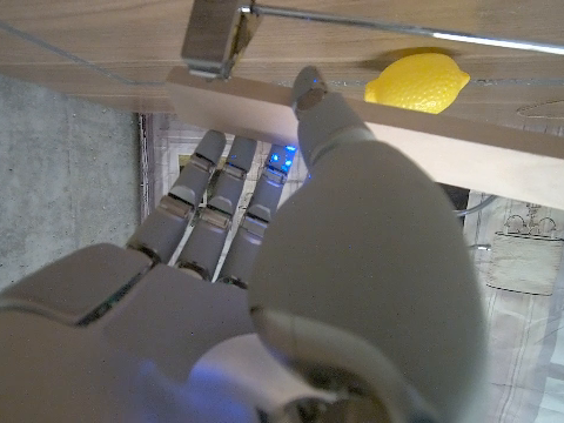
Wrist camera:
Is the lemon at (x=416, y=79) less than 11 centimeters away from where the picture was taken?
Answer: no
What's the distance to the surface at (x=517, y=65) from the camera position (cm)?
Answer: around 29.4 centimeters
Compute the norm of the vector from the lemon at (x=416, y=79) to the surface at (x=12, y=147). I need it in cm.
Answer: around 64.7 centimeters
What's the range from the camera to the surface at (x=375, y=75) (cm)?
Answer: around 33.8 centimeters
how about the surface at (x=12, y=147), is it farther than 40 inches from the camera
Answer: no
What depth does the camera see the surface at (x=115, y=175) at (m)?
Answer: around 0.691 meters
